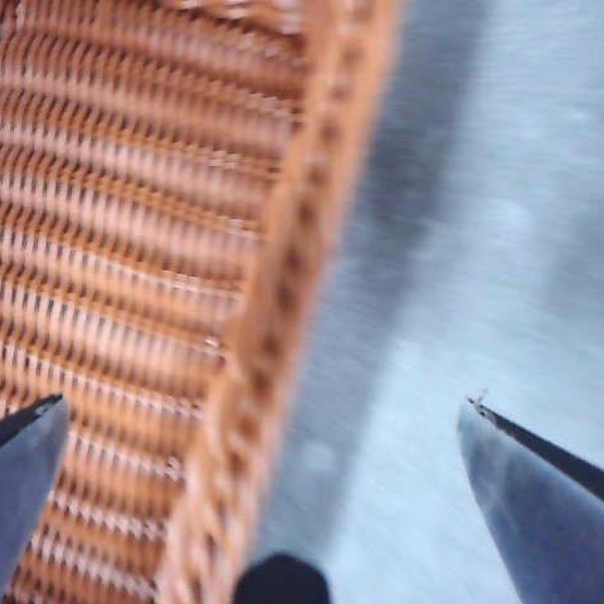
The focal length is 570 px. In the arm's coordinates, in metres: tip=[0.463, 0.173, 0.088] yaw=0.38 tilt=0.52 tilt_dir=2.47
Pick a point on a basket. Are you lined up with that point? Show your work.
Basket: at (107, 181)
Going straight down, the gripper lands at: (288, 403)
Error right in the picture ≈ -0.079 m
Error up in the picture ≈ 0.075 m
Picture right, in the arm's axes = (cos(yaw), sin(yaw)) = (cos(0.38), sin(0.38)) = (0.929, 0.371)
Picture up, in the arm's axes = (-sin(yaw), cos(yaw)) = (-0.371, 0.929)
Move = error right × picture right + error up × picture up = -0.079 × (0.929, 0.371) + 0.075 × (-0.371, 0.929) = (-0.101, 0.040) m
New position = tip + move = (0.463, 0.173) + (-0.101, 0.040) = (0.362, 0.213) m
Length of the move = √((-0.101)² + 0.040²) = 0.109 m
Lined up (within 0.02 m)? 0.109 ≥ 0.02, so no
